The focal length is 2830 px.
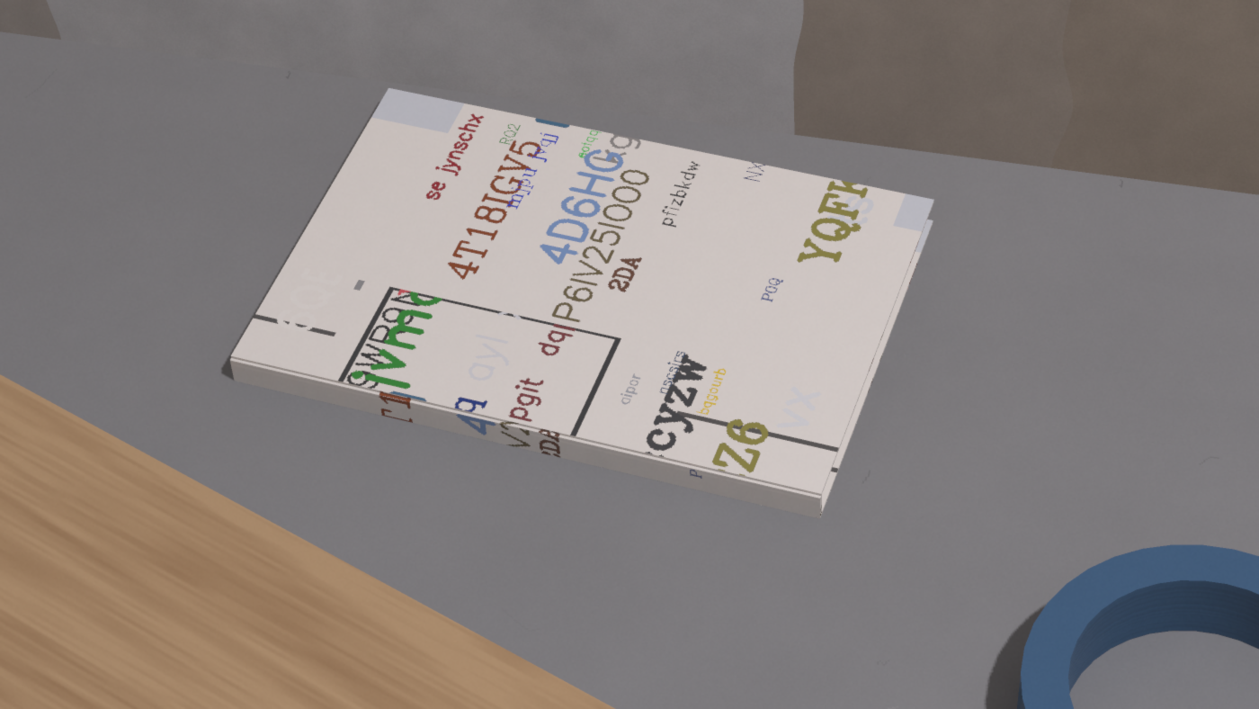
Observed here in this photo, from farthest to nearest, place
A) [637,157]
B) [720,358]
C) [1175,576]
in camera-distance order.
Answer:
1. [637,157]
2. [720,358]
3. [1175,576]

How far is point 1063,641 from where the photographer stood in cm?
80.8

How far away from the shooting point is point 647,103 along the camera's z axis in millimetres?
1291

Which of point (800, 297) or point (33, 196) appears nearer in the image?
point (800, 297)

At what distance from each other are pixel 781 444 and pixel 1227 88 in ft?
1.348

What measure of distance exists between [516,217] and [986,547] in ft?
0.663

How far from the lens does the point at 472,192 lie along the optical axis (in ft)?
3.159

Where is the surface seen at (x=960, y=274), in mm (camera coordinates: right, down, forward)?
(110, -26, 942)

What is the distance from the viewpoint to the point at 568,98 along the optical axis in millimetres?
1300

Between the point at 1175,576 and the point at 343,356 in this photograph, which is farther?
the point at 343,356

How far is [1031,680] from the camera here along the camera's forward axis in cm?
79.9

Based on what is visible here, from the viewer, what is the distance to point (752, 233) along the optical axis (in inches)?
37.16

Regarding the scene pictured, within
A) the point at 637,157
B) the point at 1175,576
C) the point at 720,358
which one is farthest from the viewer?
the point at 637,157

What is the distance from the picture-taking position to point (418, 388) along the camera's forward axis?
35.52 inches

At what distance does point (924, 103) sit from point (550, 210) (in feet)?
1.118

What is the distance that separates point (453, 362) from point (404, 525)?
61 mm

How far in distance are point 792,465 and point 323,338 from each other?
0.161 meters

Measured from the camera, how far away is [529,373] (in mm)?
905

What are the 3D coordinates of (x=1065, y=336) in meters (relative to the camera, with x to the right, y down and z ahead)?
(0.142, -0.006, 0.921)

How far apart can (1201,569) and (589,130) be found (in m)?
0.278

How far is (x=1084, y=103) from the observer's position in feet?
4.036

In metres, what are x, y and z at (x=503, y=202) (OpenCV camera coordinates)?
(-0.043, -0.051, 0.959)

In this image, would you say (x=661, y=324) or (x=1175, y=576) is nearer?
(x=1175, y=576)
